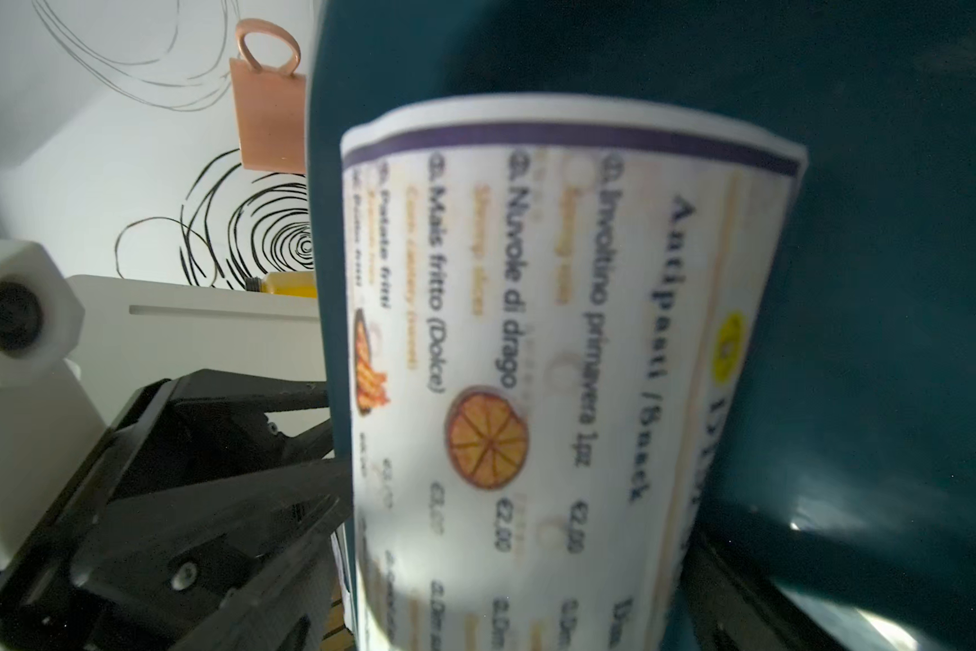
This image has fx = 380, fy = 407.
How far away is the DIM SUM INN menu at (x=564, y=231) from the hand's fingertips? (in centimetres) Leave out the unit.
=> 7.7
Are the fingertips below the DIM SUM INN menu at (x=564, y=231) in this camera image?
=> yes
